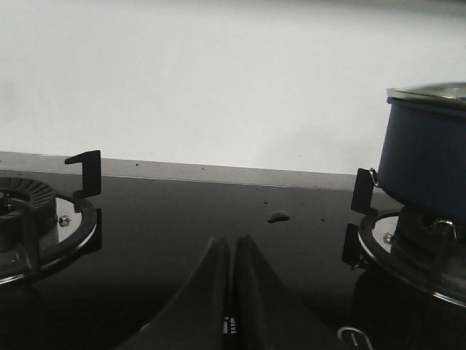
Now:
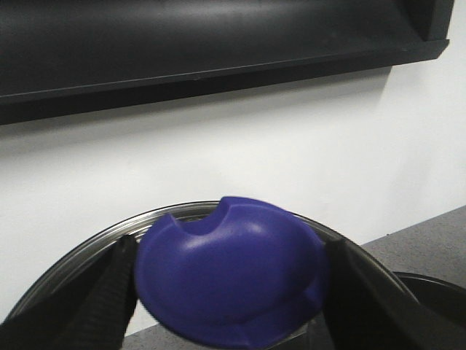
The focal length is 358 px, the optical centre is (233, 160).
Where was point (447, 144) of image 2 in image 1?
out of view
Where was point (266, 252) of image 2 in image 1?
out of view
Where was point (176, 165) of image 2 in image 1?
[300, 33]
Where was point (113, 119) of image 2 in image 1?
out of view
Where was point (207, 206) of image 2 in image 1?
out of view
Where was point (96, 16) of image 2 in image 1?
out of view
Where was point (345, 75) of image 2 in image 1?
out of view
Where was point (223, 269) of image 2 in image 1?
out of view
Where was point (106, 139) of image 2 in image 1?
out of view
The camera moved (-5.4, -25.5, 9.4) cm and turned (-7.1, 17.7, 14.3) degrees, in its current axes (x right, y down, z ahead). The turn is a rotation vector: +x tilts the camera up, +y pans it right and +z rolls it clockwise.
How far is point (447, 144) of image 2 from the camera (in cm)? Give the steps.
In image 1: out of view, so can't triangulate
Estimated depth ≈ 59.5 cm
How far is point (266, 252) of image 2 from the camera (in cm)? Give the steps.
In image 1: out of view, so can't triangulate
Estimated depth ≈ 12.3 cm
